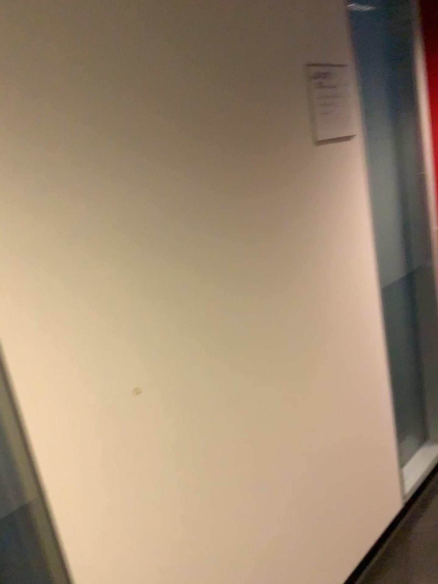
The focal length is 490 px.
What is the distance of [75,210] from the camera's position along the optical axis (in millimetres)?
898

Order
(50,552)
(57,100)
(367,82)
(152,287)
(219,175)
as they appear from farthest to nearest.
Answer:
1. (367,82)
2. (50,552)
3. (219,175)
4. (152,287)
5. (57,100)

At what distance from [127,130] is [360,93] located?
0.93 meters

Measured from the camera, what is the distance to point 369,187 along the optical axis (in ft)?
5.55

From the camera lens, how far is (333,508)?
5.04ft

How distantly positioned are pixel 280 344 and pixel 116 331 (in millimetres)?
516

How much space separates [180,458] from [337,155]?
98 cm

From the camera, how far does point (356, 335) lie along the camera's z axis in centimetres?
158

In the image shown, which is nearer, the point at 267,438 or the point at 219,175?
the point at 219,175

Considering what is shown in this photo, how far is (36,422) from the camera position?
87 centimetres

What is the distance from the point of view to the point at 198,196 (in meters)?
1.10

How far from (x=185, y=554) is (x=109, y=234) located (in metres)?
0.75

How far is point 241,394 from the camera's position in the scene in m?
1.22

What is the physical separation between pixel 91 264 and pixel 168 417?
0.38m

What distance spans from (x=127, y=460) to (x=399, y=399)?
1.22 metres

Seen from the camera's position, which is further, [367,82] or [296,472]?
[367,82]

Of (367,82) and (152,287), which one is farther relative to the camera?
(367,82)

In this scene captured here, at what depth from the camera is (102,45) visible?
92 cm

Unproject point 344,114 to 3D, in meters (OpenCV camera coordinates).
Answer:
(0.39, -0.53, 1.49)

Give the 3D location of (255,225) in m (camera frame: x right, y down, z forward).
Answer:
(0.10, -0.15, 1.23)

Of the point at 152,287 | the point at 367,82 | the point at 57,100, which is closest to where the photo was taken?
the point at 57,100

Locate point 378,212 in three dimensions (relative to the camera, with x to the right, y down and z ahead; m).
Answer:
(0.59, -0.27, 1.79)

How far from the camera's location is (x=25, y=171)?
83 centimetres
